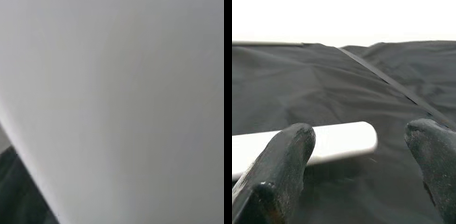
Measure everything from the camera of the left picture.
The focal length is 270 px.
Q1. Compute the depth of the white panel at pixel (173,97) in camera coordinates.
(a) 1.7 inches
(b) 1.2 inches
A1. a

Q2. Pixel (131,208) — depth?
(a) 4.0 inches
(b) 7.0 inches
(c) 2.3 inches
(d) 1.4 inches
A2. c

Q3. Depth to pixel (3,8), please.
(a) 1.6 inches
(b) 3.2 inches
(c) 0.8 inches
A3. a

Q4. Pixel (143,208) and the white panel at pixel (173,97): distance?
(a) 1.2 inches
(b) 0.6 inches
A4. a

